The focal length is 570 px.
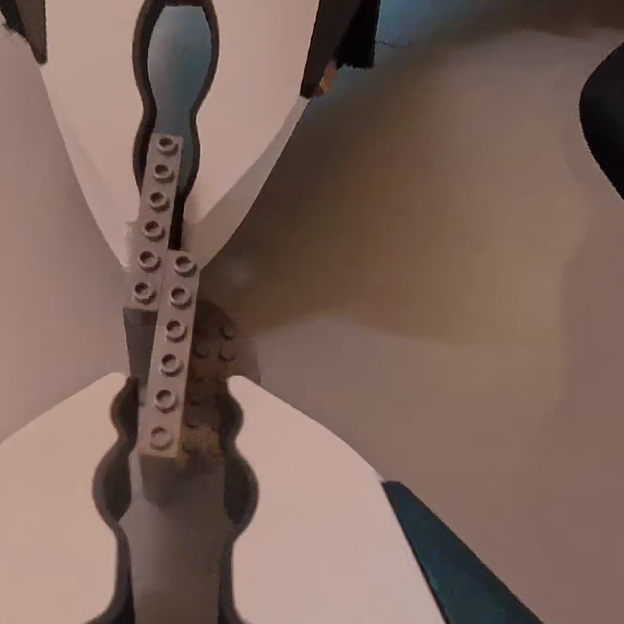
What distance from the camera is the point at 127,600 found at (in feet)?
0.210

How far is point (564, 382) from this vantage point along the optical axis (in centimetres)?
22.4

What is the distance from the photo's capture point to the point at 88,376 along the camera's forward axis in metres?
0.172

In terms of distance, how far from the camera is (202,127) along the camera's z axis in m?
0.148

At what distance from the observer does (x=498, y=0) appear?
30.4 cm

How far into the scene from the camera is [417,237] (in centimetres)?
23.4

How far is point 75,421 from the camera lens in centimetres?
9.8

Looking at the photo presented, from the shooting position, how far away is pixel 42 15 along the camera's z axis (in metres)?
0.136

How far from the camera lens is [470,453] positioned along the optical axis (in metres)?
0.201
